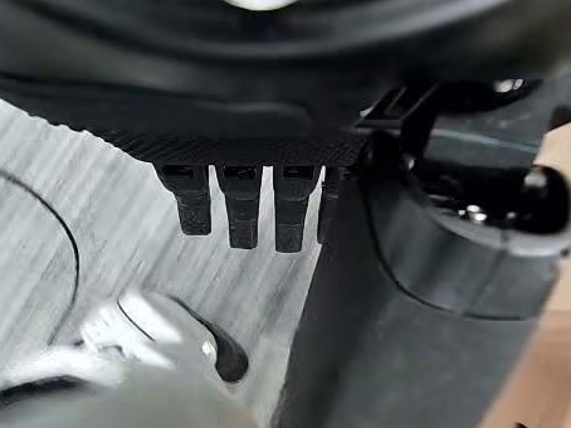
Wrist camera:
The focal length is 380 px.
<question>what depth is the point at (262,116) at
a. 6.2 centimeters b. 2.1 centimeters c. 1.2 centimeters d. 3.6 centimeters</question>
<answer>a</answer>
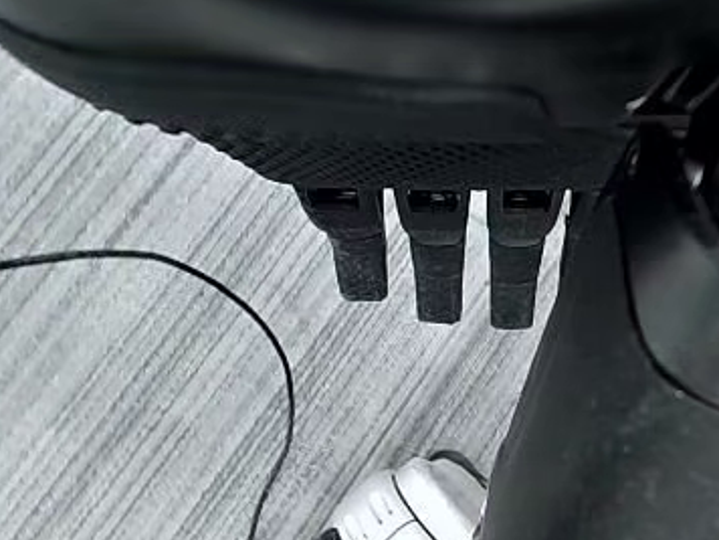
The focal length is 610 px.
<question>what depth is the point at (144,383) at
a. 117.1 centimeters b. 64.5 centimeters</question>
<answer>b</answer>
